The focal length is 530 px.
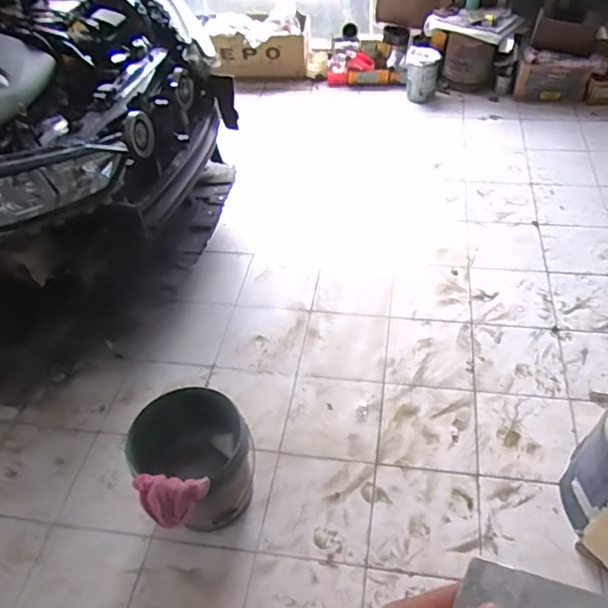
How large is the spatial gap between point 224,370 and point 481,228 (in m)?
1.239

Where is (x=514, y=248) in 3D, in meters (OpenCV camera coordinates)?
(0.859, -0.226, 2.147)

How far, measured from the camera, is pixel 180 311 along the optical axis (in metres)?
1.904

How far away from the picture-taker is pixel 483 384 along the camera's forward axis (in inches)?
68.19

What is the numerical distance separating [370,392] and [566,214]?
4.161 ft

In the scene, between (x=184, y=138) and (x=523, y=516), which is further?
(x=184, y=138)

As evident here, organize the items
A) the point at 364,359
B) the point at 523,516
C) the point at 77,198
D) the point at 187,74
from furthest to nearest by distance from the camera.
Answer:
the point at 187,74
the point at 364,359
the point at 77,198
the point at 523,516

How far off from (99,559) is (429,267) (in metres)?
1.514

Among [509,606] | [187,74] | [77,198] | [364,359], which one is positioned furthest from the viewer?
[187,74]

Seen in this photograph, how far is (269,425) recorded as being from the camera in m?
1.674

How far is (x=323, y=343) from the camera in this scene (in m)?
1.909

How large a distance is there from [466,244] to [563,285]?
0.407 m

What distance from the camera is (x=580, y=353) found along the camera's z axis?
5.850 feet

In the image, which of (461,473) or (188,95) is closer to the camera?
(461,473)

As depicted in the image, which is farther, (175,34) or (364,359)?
(175,34)

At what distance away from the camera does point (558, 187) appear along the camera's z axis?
243.1 cm

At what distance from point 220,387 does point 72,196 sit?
2.437 feet

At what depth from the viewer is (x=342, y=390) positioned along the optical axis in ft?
5.778

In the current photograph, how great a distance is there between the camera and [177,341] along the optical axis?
1855mm

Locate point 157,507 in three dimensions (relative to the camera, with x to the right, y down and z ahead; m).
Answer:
(-0.328, 0.457, 1.193)

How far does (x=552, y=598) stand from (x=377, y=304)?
172.8 cm

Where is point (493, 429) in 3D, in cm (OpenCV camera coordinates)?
(59.0, 39.0, 161.9)

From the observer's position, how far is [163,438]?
1.373 metres
